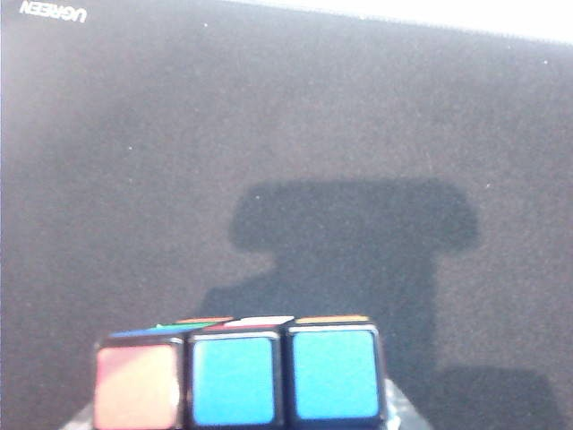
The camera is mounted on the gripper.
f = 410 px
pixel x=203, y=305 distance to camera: 14.8 centimeters.
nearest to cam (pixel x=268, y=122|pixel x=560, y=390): Pixel x=560, y=390.
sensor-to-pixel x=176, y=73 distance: 17.2 centimeters.
